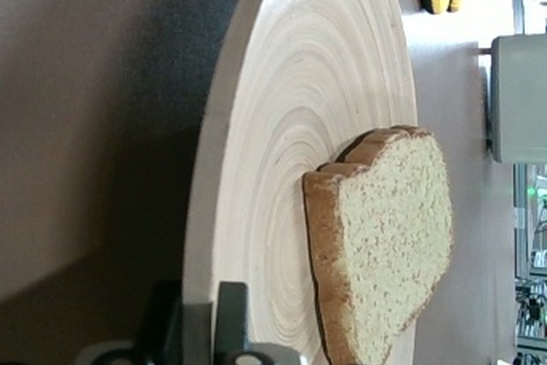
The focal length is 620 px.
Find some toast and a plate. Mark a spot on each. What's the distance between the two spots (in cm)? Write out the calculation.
Toast: at (383, 236), depth ≈ 32.9 cm
Plate: at (282, 85), depth ≈ 26.3 cm
Difference in the image plane ≈ 9.7 cm
Depth difference = 32.9 − 26.3 = 6.6 cm
Straight-line distance = √(difference in the image plane² + depth difference²) = √(9.7² + 6.6²) = 11.7 cm
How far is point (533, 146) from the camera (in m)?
1.16
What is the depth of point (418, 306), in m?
0.37
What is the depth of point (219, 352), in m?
0.12
